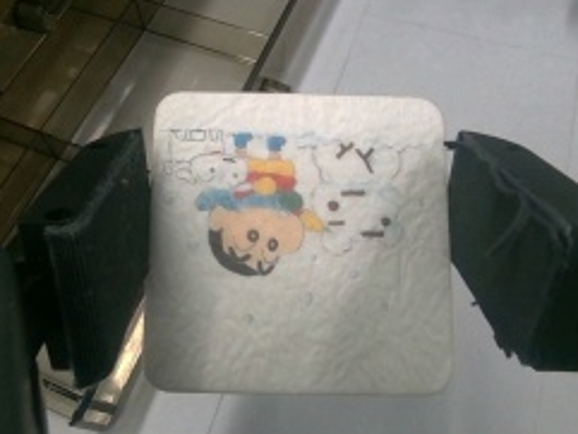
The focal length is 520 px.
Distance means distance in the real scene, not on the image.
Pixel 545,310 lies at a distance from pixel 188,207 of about 5.8 cm.
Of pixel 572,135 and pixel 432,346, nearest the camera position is pixel 432,346.
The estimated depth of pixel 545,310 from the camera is 7.6 cm.
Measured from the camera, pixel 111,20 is 20.5 cm away.
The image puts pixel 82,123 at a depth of 20.5 cm.
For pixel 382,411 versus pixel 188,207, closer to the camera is pixel 188,207.
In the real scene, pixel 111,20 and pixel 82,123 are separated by 4.3 cm, point to point.
